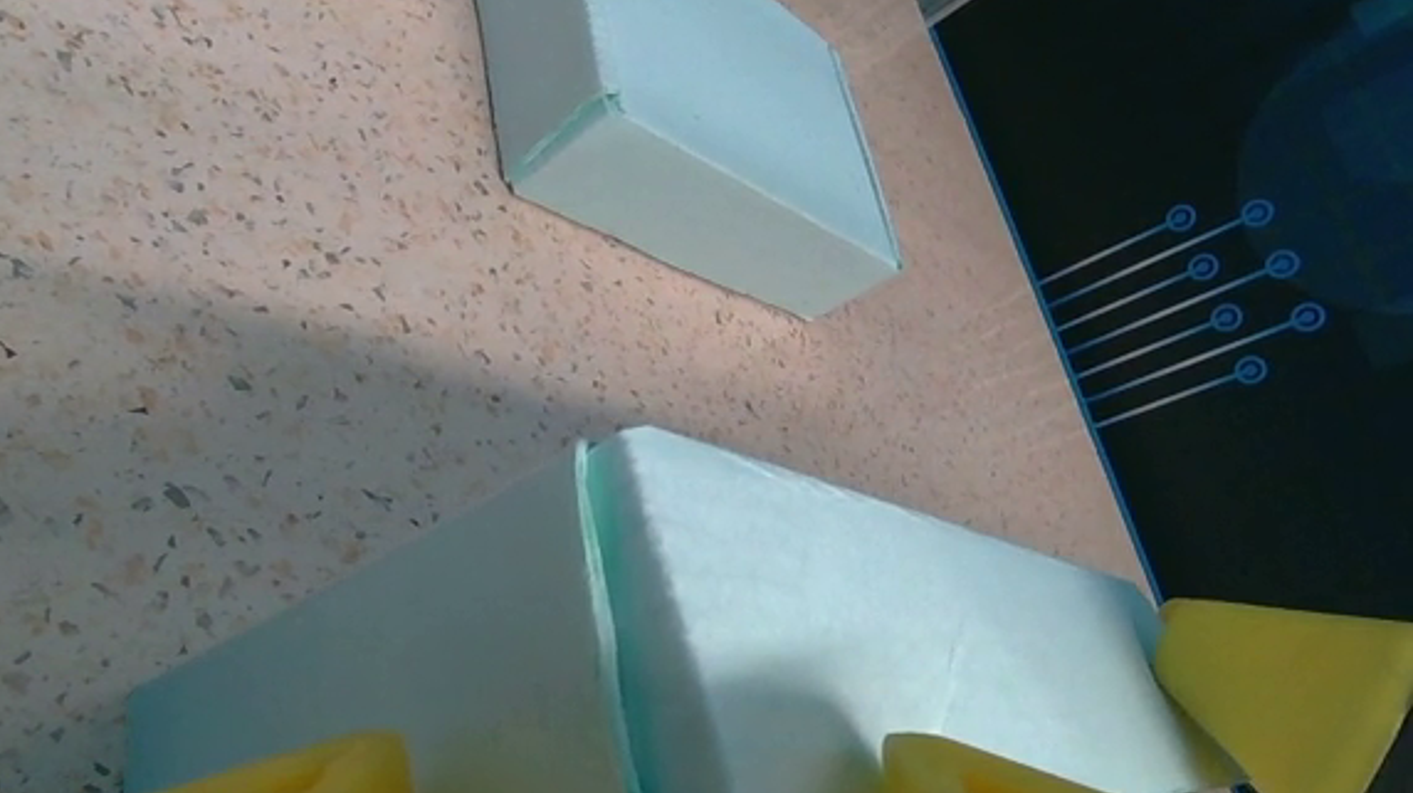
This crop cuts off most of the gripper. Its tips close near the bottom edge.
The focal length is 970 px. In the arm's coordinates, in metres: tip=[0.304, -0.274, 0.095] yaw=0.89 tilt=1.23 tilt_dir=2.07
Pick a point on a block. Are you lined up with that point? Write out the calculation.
Block: at (675, 114)
Spot straight below the gripper: (635, 789)
Gap right in the image ≈ 0.058 m
Gap up in the image ≈ 0.191 m
Image right, in the arm's axes = (cos(yaw), sin(yaw)) = (cos(0.89), sin(0.89)) = (0.629, 0.777)
Image up, in the arm's axes = (-sin(yaw), cos(yaw)) = (-0.777, 0.629)
Move = gap right × image right + gap up × image up = 0.058 × (0.629, 0.777) + 0.191 × (-0.777, 0.629) = (-0.112, 0.165) m
New position = tip + move = (0.304, -0.274) + (-0.112, 0.165) = (0.192, -0.109) m
Length of the move = √((-0.112)² + 0.165²) = 0.199 m
Lined up (within 0.02 m)? 0.199 ≥ 0.02, so no
